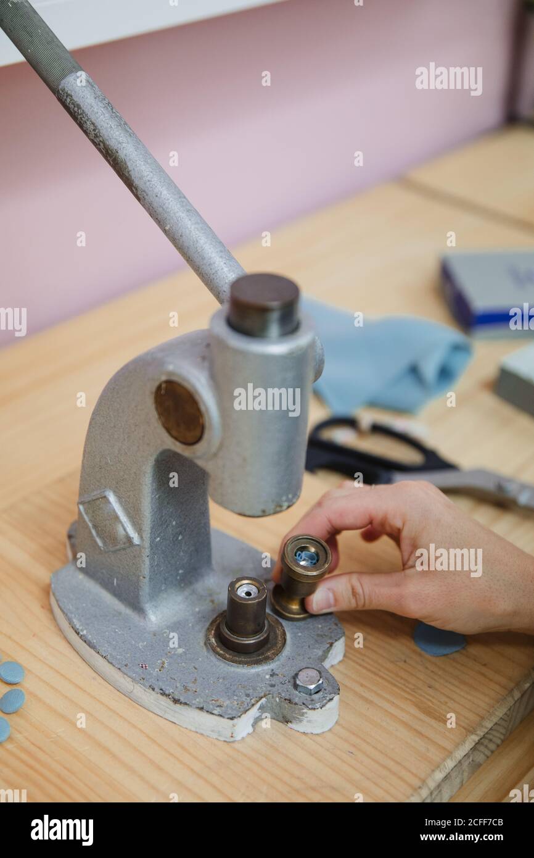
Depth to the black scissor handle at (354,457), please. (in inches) ~39.1 in.
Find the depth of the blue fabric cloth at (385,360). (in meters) ~1.091 m.
